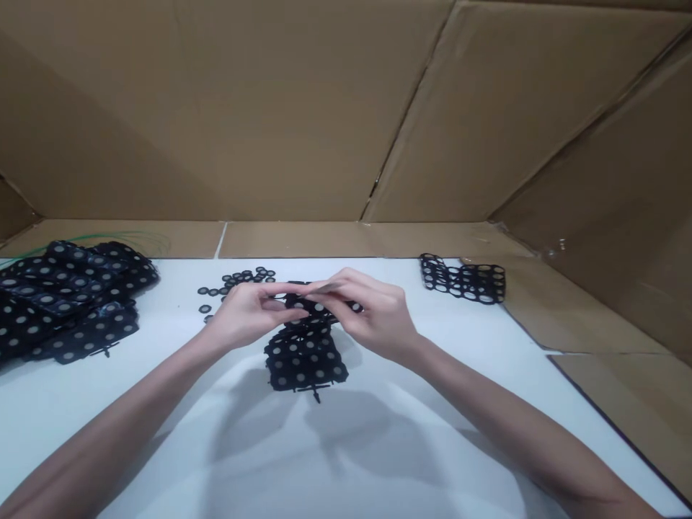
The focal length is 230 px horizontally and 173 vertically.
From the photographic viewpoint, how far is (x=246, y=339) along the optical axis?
18.2 cm

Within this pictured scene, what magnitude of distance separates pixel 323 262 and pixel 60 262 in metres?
0.422

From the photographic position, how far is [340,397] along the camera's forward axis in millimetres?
278

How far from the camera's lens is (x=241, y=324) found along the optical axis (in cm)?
18.2

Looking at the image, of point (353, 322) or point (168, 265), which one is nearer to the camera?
point (353, 322)

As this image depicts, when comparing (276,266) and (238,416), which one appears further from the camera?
(276,266)

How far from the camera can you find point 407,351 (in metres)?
0.193

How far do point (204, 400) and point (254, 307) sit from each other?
0.586ft

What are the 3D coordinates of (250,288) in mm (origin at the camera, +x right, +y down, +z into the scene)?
(-88, 36, 200)

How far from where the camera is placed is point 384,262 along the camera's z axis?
0.508 meters

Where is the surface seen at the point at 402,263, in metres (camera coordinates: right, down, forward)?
(0.109, 0.011, 0.517)

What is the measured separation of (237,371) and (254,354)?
0.033m

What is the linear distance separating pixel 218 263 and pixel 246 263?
2.17 inches

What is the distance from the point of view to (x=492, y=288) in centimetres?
50.0

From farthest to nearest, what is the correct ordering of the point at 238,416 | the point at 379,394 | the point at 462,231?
1. the point at 462,231
2. the point at 379,394
3. the point at 238,416

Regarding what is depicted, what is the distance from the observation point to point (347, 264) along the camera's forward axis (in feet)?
1.581

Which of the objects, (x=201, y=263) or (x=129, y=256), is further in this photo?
(x=201, y=263)

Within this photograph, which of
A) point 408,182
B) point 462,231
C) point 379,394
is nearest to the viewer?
point 379,394

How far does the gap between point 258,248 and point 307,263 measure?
0.370 feet

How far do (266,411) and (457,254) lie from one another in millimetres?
521

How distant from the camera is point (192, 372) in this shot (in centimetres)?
16.2

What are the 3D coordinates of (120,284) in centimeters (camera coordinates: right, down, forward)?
(-33.8, 5.2, 27.1)

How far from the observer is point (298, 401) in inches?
10.31
